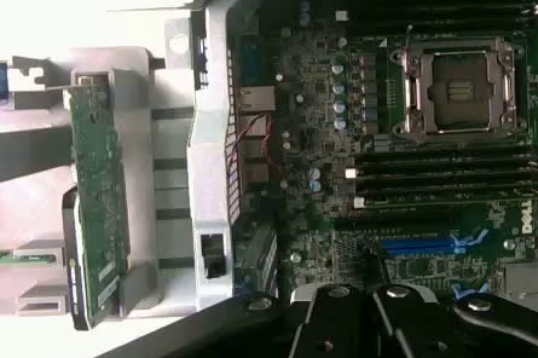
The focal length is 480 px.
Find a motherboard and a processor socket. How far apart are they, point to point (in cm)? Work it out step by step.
Motherboard: at (439, 122), depth ≈ 36.0 cm
Processor socket: at (461, 82), depth ≈ 36.0 cm
Offset across the image ≈ 3.4 cm
Depth offset = 36.0 - 36.0 = 0.0 cm
Distance = √(offset across the image² + depth offset²) = √(3.4² + 0.0²) = 3.4 cm
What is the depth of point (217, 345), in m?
0.089
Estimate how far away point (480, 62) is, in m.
0.360
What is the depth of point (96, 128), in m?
0.313
